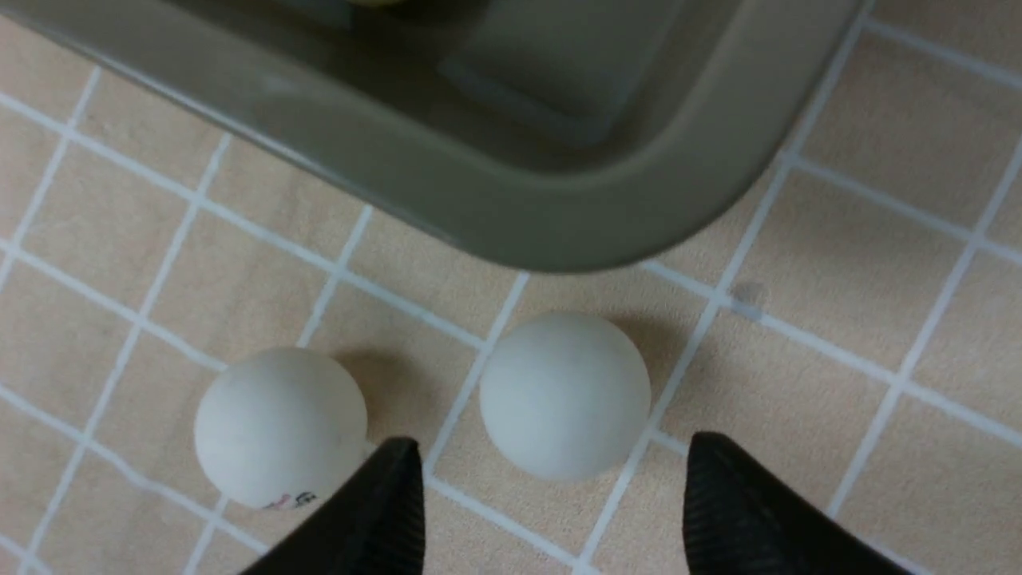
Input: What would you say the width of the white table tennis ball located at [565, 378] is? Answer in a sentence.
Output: The span of the white table tennis ball located at [565, 378] from edge to edge is 3.9 cm.
